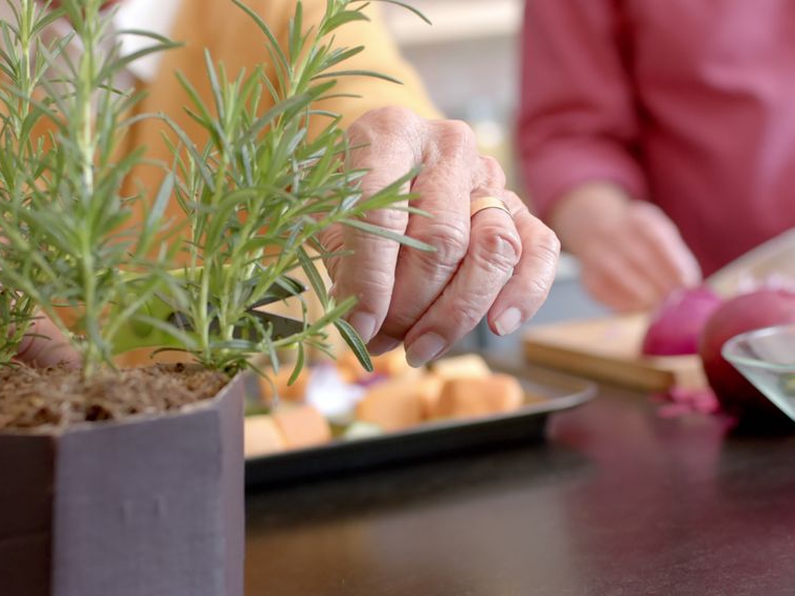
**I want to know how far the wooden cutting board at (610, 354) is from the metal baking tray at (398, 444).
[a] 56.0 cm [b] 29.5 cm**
[b]

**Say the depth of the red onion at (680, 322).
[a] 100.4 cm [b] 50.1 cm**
[a]

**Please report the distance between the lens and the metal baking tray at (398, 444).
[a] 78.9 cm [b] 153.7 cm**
[a]

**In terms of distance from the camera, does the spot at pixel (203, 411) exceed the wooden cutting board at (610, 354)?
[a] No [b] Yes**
[a]

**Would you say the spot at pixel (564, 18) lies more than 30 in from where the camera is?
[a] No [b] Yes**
[b]

